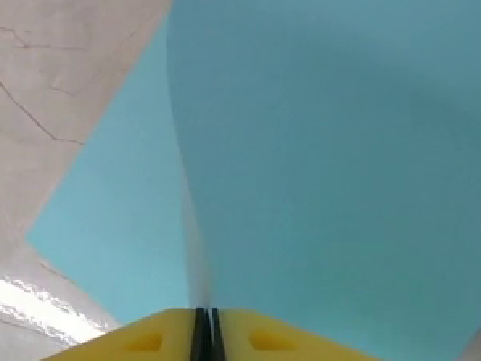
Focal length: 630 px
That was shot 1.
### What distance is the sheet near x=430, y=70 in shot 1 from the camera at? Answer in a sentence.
It's roughly 0.138 m from the lens.

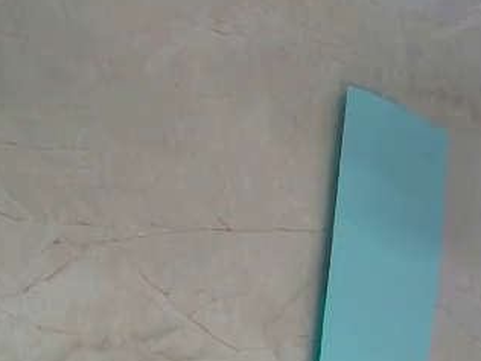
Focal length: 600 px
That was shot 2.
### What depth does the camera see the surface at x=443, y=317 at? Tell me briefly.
0.355 m, roughly.

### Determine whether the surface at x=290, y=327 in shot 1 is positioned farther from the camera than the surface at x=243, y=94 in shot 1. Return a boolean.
False

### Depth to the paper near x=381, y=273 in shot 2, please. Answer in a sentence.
The camera is 0.316 m from the paper near x=381, y=273 in shot 2.

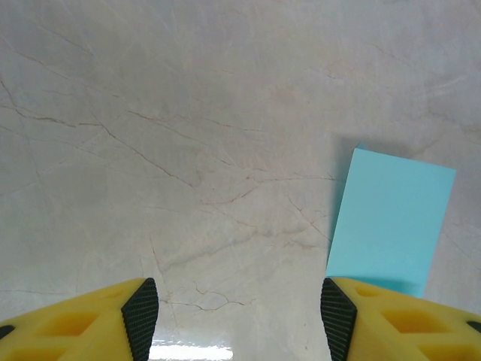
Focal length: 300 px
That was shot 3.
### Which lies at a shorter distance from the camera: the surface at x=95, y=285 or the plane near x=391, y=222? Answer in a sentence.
That would be the surface at x=95, y=285.

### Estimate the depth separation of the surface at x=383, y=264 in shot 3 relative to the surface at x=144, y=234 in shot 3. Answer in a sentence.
The surface at x=383, y=264 in shot 3 is farther by 0.070 m.

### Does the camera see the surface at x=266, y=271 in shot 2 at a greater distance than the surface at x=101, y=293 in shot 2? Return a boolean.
True

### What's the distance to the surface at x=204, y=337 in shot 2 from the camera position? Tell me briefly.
Roughly 0.237 m.

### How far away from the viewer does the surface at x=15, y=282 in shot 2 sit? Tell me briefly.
0.186 m, roughly.

